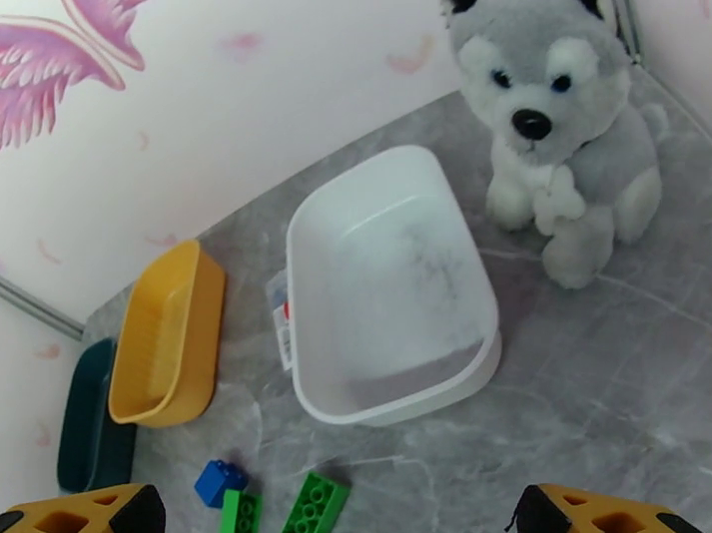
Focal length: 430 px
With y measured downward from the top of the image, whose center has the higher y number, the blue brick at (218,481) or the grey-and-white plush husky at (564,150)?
the blue brick
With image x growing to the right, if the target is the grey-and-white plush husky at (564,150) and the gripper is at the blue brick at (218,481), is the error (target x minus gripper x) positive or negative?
positive
